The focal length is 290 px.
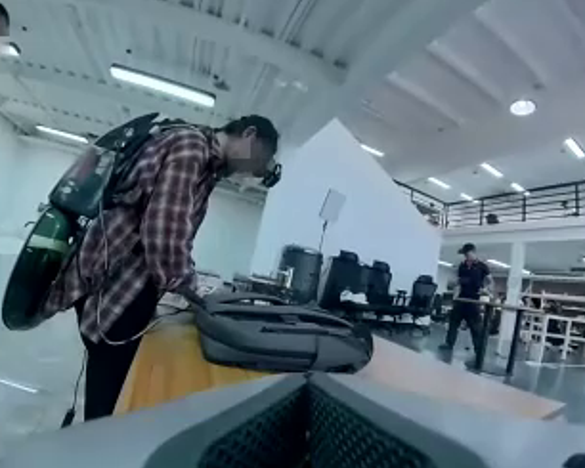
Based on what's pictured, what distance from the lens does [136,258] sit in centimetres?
76.1

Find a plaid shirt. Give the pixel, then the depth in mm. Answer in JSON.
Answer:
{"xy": [146, 235], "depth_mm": 739}

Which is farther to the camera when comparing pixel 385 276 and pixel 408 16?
pixel 385 276

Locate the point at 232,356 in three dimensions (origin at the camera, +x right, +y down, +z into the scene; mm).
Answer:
(-130, 262, 586)

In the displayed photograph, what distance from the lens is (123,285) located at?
731 mm

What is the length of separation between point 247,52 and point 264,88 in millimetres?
888

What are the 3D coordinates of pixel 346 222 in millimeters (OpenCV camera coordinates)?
(885, -188, 4633)

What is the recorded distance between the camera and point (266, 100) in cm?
339.2

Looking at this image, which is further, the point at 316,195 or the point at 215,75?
the point at 316,195

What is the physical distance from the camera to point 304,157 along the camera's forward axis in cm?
429.0

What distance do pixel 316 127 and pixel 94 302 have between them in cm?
310.5

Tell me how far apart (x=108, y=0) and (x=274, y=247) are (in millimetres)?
3291

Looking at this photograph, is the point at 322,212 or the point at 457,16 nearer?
the point at 457,16

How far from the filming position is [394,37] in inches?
71.11

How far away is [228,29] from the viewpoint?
216.9 cm

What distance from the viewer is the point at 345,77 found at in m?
2.50

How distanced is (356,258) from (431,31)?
312.1cm

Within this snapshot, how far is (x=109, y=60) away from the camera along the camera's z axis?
2919 millimetres
